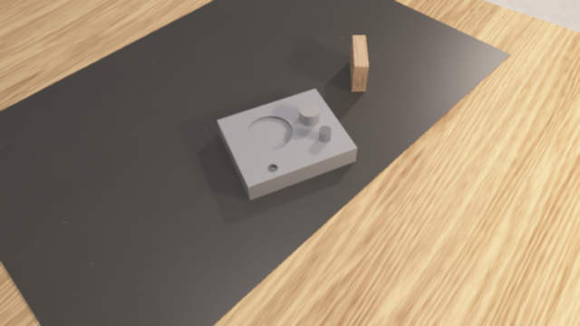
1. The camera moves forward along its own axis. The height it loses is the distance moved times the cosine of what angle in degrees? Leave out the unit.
39
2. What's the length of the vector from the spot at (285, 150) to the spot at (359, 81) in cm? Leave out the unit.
12.9
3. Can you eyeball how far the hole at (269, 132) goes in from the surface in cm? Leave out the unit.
0.3
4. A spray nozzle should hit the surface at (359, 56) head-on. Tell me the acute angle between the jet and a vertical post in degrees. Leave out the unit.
1
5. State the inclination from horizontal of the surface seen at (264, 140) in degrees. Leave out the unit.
0
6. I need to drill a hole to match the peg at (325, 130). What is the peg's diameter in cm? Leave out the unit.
1.1
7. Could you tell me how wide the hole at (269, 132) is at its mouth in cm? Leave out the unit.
4.6
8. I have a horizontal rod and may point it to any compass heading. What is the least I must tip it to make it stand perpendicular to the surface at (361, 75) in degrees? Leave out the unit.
0
